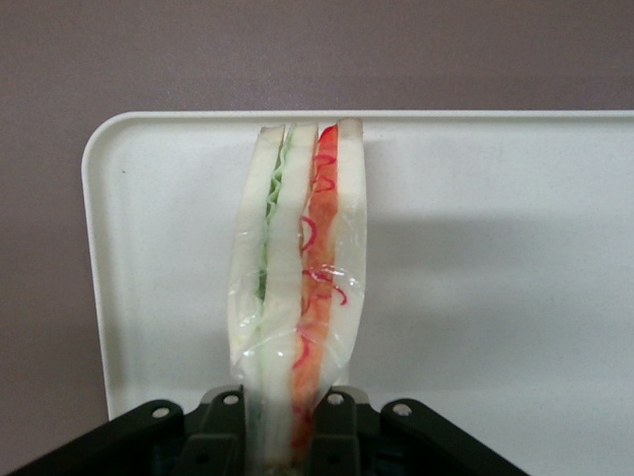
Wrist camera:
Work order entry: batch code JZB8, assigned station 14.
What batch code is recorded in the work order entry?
JZB8
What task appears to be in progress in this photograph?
Gripping a wrapped sandwich
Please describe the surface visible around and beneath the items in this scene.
A white tray with a raised rim rests on a plain, brownish-grey surface.
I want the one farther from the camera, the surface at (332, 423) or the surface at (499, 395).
surface at (499, 395)
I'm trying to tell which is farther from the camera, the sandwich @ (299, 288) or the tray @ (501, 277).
tray
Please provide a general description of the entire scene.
A black gripper at the bottom of the view is positioned around the lower end of a sandwich in clear plastic wrapping. The sandwich has white bread with layers of green and orange-red filling. It is above a white tray, which is otherwise empty and set against a brownish-grey surface.
